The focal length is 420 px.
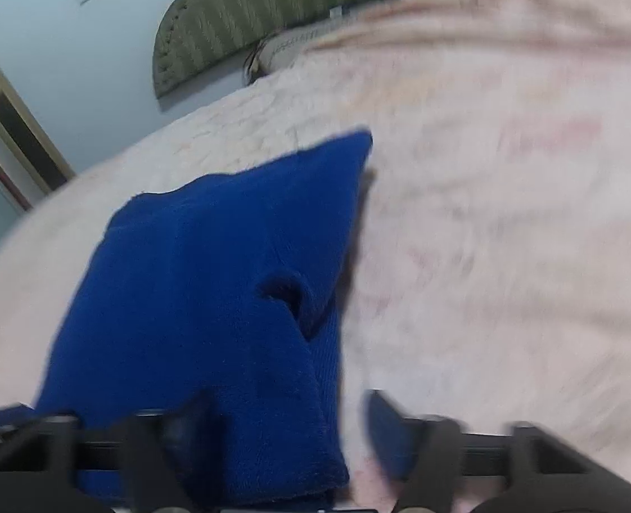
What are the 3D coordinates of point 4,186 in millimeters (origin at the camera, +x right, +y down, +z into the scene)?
(-1265, -325, 1367)

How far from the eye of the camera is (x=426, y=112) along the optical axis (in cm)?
32.8

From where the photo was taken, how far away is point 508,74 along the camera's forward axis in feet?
1.070

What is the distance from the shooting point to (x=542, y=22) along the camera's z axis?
0.353 m

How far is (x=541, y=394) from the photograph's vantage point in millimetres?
129

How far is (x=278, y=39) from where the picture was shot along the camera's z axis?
3.996 feet

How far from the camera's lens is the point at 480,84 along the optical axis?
0.332 meters

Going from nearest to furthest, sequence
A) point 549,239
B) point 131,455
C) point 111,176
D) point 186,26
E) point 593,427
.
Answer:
point 131,455 → point 593,427 → point 549,239 → point 111,176 → point 186,26

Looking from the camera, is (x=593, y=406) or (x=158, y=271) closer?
(x=593, y=406)

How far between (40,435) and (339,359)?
125mm

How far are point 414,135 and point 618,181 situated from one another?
15.9 centimetres

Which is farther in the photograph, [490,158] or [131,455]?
[490,158]

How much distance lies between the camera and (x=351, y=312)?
0.200 metres

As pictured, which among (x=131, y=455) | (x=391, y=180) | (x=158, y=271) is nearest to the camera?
(x=131, y=455)

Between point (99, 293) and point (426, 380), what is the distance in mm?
209

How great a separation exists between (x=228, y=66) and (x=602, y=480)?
1570 mm

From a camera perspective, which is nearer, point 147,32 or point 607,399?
point 607,399

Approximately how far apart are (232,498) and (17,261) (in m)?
0.645

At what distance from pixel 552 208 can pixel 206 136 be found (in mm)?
458

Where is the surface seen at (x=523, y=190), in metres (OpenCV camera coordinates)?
(0.117, -0.039, 0.214)

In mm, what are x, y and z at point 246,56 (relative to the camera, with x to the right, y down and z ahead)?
(-238, -726, 1381)

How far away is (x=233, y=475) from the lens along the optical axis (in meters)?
0.120

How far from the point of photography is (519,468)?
68 millimetres
